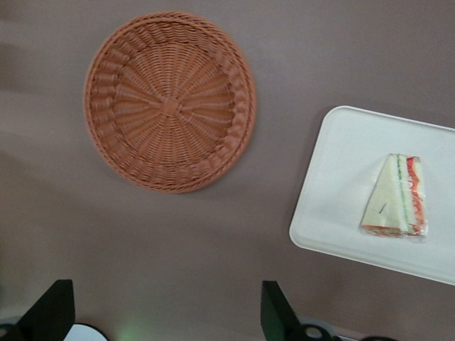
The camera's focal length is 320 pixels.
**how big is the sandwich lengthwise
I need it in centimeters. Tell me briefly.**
Probably 14.2 cm.

